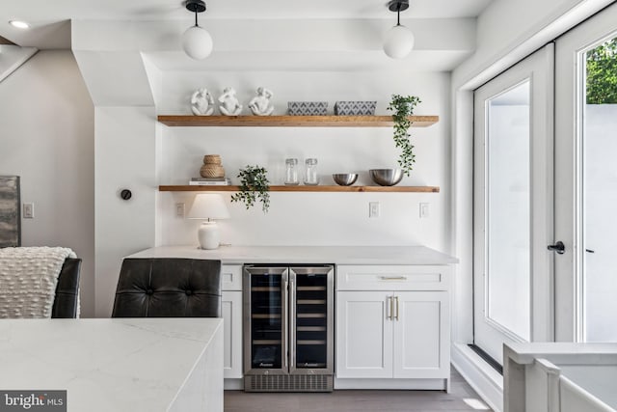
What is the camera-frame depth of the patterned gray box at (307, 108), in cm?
290.4
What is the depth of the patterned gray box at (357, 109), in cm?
291.2
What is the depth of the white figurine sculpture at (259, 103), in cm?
290.6
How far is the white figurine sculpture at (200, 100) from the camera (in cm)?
291.8
